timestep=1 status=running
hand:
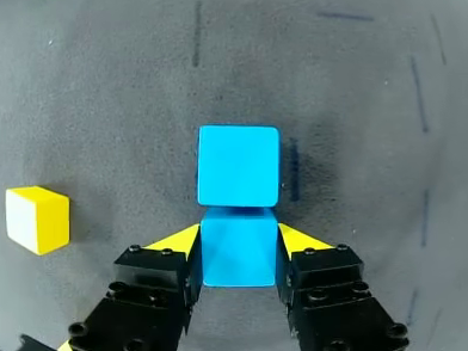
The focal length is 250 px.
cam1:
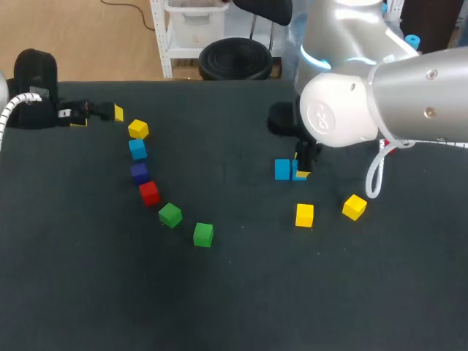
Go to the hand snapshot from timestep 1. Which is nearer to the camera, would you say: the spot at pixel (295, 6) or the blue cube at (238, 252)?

Going with the blue cube at (238, 252).

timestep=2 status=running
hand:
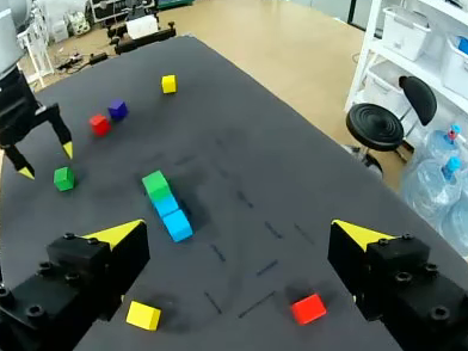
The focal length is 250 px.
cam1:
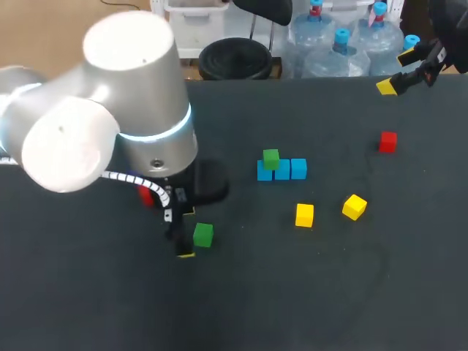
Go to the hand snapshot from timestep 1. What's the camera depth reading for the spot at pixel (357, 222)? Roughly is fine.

5 inches from the camera.

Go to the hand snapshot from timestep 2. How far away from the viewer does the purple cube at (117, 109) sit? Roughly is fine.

Around 20 inches.

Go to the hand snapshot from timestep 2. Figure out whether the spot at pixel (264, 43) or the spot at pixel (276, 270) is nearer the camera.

It looks like the spot at pixel (276, 270) is nearer.

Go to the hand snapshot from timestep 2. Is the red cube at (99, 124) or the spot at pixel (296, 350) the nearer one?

The spot at pixel (296, 350) is in front.

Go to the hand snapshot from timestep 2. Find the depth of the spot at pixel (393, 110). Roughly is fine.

I'd estimate 49 inches.

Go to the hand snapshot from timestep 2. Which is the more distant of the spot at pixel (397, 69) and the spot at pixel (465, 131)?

The spot at pixel (397, 69) is the more distant one.

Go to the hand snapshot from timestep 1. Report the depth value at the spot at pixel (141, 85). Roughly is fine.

About 5 inches from the camera.

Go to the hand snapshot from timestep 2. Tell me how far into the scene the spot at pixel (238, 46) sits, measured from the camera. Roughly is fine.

87 inches or so.

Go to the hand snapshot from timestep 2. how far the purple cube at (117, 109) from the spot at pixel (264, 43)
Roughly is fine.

My estimate is 86 inches.

